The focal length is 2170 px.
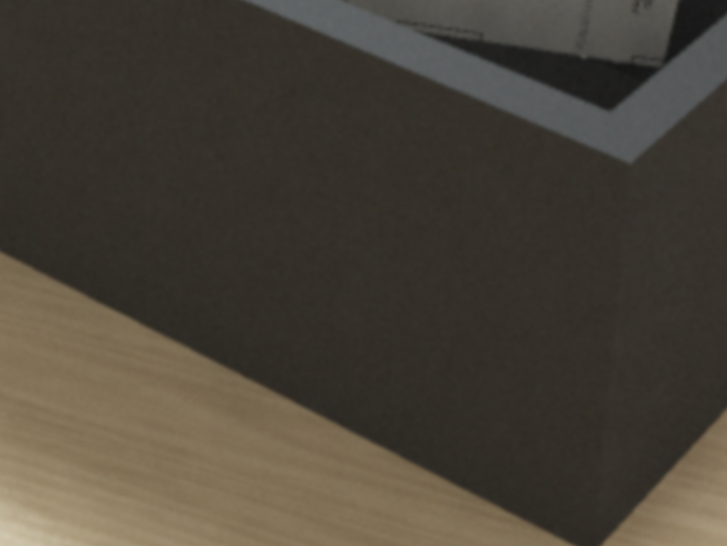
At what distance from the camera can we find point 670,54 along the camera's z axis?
0.685m

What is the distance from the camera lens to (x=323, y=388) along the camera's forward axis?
1.870 ft

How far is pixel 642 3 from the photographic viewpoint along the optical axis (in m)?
0.587

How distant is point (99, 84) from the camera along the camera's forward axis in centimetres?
56.3

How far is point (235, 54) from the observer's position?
0.524 meters

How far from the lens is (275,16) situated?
1.666ft
